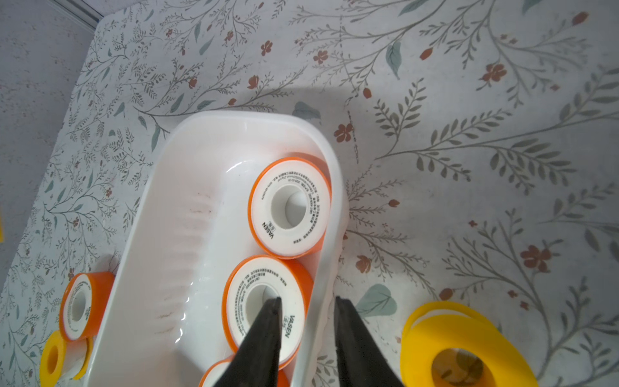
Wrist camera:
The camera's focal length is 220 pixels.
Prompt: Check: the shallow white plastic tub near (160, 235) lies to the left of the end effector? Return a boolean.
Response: true

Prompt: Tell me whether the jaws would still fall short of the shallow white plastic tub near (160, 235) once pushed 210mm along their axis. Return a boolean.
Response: false

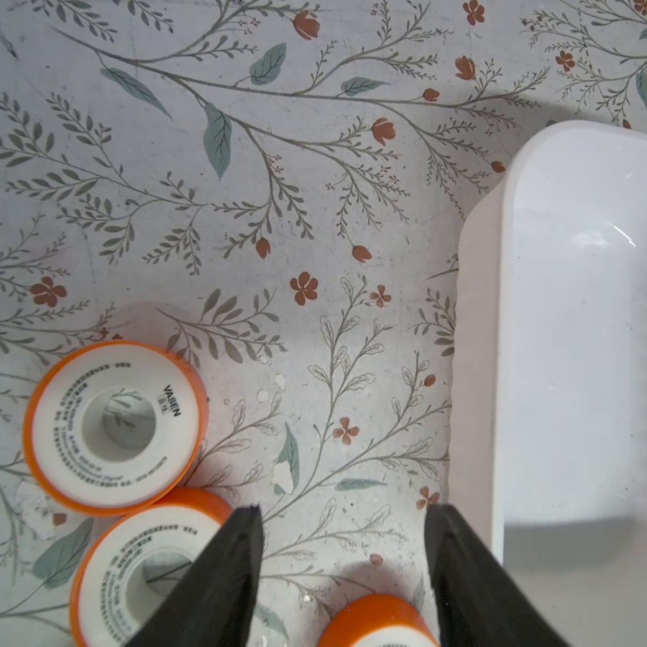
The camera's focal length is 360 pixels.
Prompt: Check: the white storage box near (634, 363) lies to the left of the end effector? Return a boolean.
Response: false

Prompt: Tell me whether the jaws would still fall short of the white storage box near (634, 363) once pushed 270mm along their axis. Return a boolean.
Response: false

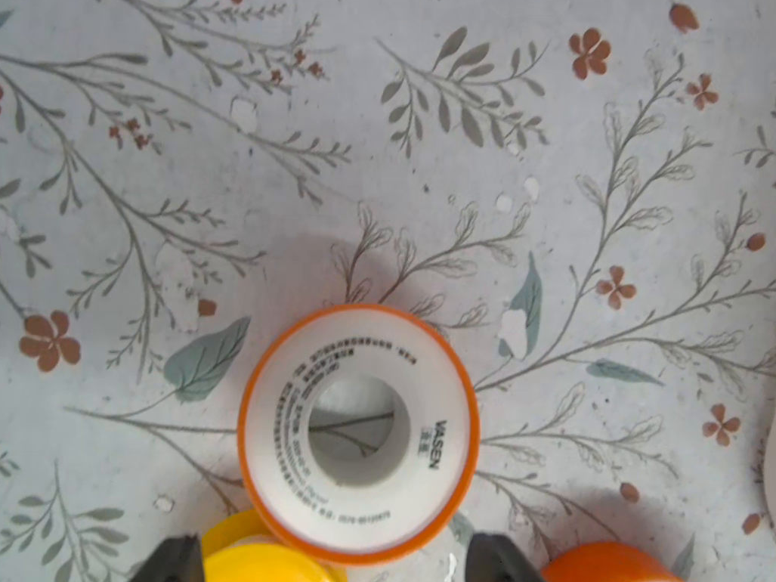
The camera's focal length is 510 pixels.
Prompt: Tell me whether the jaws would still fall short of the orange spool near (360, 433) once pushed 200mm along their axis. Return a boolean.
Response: false

